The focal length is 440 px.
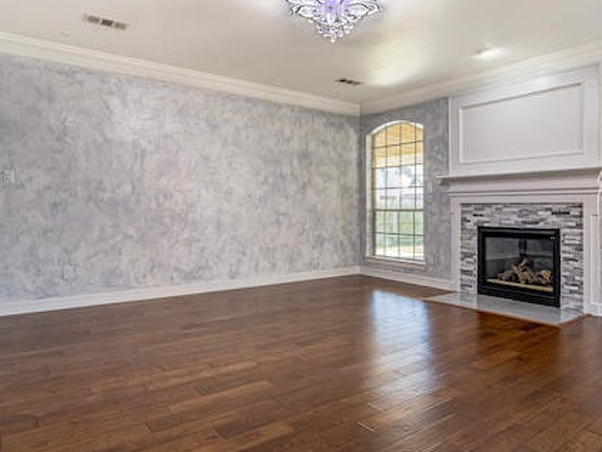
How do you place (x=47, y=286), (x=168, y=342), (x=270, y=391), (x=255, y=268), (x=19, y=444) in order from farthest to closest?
(x=255, y=268), (x=47, y=286), (x=168, y=342), (x=270, y=391), (x=19, y=444)

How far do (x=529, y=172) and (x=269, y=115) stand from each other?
12.4ft

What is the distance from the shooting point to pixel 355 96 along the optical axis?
689cm

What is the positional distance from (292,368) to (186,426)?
0.94m

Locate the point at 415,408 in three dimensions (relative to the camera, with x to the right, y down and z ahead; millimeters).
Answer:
(656, 1027, 2510)

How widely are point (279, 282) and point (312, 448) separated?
4.66 metres

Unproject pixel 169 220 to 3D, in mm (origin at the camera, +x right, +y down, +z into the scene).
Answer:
(-1653, -82, 5953)

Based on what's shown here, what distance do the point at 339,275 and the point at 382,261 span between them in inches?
29.7

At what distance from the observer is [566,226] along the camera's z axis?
15.4ft

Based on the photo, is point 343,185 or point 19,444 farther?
point 343,185

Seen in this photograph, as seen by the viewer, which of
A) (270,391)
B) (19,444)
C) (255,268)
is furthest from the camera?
(255,268)

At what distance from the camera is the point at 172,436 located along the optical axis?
2373mm

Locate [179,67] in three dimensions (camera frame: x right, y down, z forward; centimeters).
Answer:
(-153, -204, 579)

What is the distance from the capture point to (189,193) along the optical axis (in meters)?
6.08

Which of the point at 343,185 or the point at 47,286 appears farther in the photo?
the point at 343,185

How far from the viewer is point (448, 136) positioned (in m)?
6.06

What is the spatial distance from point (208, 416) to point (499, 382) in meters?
1.80

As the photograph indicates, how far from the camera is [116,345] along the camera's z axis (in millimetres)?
3970

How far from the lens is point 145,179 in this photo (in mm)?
5783

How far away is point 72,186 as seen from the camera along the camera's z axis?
539cm

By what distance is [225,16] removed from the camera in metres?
4.05

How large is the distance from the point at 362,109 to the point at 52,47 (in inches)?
175

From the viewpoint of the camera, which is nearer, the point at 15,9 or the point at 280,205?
the point at 15,9
